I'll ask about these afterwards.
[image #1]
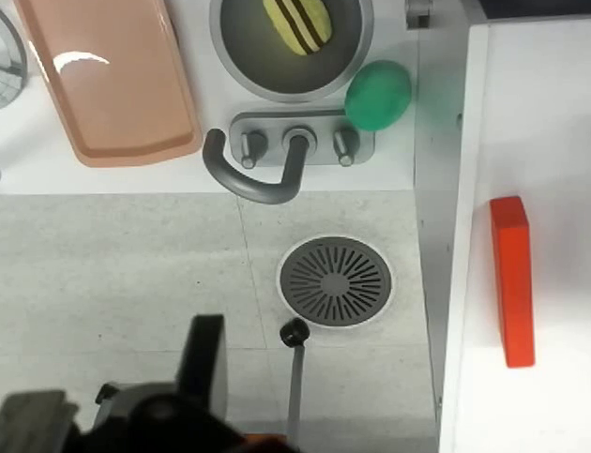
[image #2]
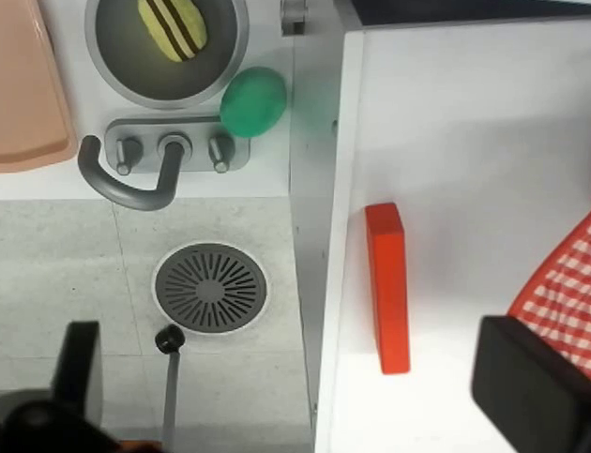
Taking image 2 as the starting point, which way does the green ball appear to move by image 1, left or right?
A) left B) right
B
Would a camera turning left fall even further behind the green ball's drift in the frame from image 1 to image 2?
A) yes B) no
B
